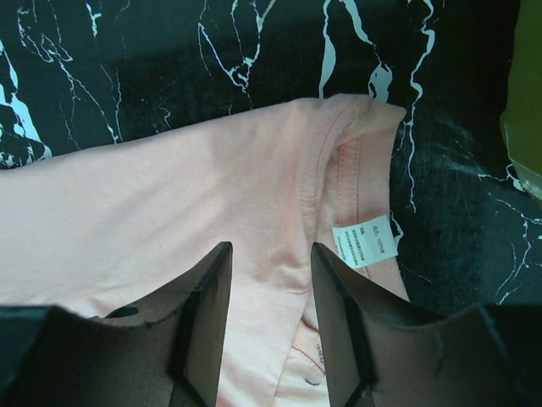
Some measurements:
- Relative to the camera, where is the white label? Axes are x right, y down, z forward; units are mm.
= [50, 20, 182]
